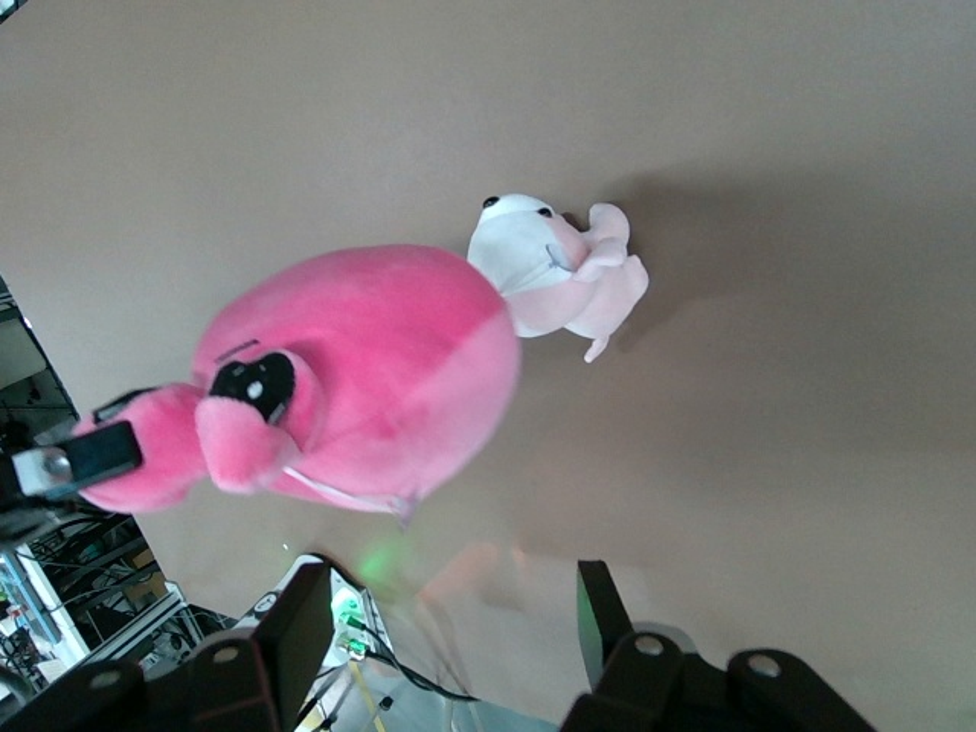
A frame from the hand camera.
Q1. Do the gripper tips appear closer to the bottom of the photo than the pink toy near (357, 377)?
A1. yes

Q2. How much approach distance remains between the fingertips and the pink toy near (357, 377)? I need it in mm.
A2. 137 mm

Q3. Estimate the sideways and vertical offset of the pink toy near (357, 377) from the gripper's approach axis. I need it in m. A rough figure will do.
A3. left: 0.05 m, up: 0.04 m

